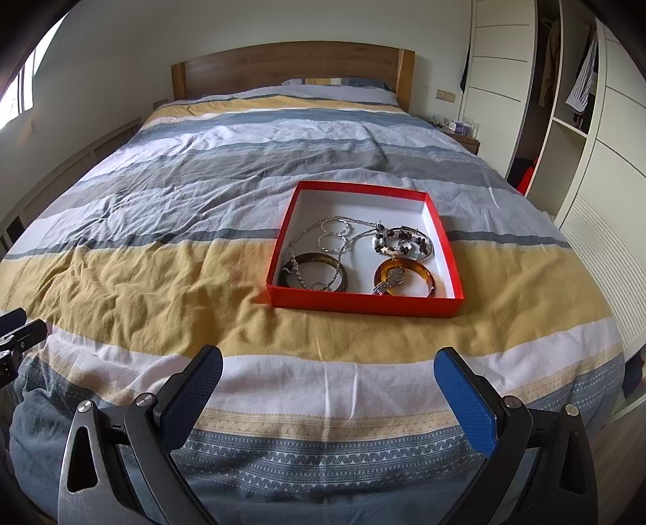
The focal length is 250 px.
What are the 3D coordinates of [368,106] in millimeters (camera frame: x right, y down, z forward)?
(228, -968, 1180)

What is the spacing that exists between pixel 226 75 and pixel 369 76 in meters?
1.05

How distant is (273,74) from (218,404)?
195.4 cm

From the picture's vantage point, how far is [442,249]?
296mm

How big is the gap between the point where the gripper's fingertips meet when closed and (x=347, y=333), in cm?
10.8

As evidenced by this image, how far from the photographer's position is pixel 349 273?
0.965 ft

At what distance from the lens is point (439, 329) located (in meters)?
0.24

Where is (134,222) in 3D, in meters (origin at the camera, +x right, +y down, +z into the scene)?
(-0.362, -0.098, 0.350)

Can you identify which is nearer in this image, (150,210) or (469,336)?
(469,336)

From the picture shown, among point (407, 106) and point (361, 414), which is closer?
point (361, 414)

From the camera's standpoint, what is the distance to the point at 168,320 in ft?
0.71

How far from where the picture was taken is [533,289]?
26.5 centimetres

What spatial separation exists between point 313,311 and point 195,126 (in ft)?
3.95

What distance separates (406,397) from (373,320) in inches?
3.46

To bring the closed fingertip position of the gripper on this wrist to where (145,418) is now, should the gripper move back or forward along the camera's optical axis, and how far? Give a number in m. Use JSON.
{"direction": "back", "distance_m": 0.080}

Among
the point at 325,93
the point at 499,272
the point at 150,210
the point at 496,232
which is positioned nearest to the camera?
the point at 499,272

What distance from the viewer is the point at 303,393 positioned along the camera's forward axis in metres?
0.18

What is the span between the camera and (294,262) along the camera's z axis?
0.28 m

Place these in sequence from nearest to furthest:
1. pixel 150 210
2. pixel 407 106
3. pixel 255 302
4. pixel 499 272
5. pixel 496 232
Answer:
pixel 255 302, pixel 499 272, pixel 496 232, pixel 150 210, pixel 407 106

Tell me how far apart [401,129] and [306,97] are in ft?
2.58

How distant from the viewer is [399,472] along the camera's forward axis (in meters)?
0.14

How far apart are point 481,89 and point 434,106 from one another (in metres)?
0.46

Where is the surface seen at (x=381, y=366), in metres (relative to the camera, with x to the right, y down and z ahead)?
(0.045, 0.077, 0.198)

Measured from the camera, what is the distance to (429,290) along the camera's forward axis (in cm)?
27.5

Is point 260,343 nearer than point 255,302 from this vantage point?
Yes

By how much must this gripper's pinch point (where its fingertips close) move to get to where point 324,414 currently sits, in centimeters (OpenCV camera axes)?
(-0.5, 6.9, 3.9)

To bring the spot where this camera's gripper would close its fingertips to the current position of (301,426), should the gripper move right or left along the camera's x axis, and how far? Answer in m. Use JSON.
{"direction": "left", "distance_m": 0.022}
